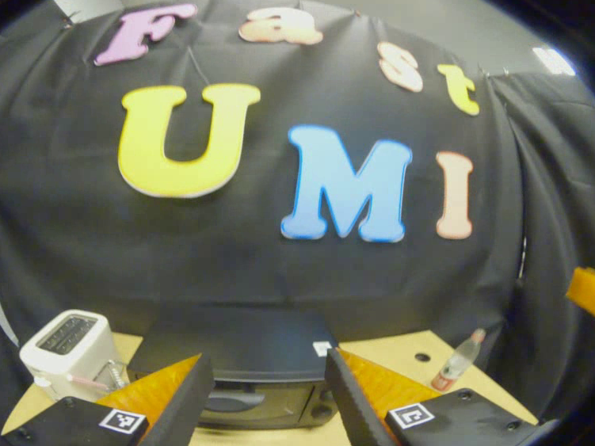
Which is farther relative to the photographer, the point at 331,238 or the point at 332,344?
the point at 331,238

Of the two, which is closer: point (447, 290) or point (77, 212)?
point (77, 212)

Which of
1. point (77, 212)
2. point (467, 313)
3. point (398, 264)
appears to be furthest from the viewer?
point (467, 313)

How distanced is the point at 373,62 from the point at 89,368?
1.140 metres

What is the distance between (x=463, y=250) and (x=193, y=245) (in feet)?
2.856

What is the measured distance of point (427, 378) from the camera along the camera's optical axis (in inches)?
18.12

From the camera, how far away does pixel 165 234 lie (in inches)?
22.27

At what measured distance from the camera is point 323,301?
689 millimetres

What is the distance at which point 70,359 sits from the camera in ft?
0.754

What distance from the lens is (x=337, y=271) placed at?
0.678 meters

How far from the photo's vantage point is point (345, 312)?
2.340 feet

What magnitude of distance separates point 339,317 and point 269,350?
42.1 cm

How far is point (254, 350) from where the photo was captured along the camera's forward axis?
0.338 m

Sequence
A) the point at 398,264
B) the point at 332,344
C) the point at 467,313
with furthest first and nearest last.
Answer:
the point at 467,313
the point at 398,264
the point at 332,344

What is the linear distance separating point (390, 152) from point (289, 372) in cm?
64.5

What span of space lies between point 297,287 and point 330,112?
54.5 centimetres

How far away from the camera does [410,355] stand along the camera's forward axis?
58.1 cm

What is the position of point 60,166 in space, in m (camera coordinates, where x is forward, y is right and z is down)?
(0.448, -0.631, -0.199)

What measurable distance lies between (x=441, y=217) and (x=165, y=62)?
0.969m

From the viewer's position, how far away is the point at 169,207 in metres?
0.557

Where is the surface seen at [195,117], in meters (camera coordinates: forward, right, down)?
(0.547, -0.243, -0.306)

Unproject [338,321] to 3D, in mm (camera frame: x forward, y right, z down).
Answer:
(716, 134, 336)

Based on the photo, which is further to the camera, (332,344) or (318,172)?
(318,172)
